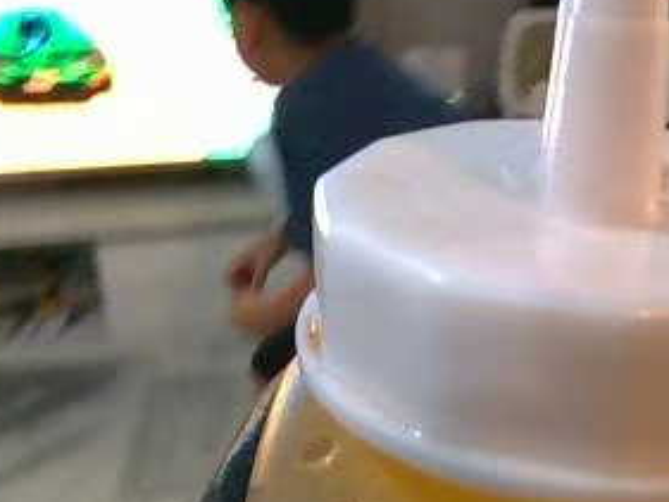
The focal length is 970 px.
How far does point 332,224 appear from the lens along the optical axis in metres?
0.06

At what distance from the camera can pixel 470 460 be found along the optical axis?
57 millimetres

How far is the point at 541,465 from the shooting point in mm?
55

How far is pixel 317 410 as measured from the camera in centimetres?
6.4
